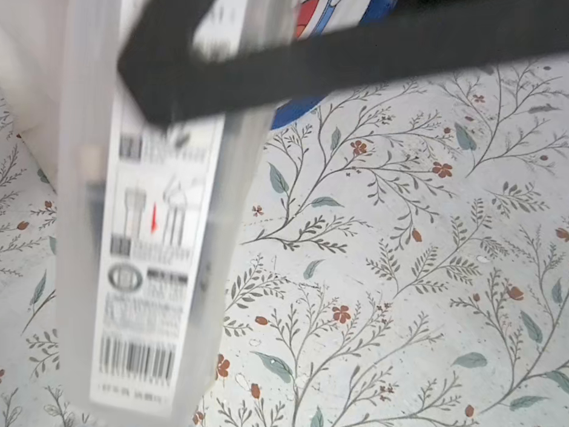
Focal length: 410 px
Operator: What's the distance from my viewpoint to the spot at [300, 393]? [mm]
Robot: Around 292 millimetres.
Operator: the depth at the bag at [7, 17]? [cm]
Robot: Depth: 24 centimetres.
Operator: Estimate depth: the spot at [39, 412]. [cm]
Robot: Roughly 23 centimetres.
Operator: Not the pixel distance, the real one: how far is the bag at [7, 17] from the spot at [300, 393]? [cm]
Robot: 31 centimetres or so.
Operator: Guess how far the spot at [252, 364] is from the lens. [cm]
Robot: About 29 centimetres.
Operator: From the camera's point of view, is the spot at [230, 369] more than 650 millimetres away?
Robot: no
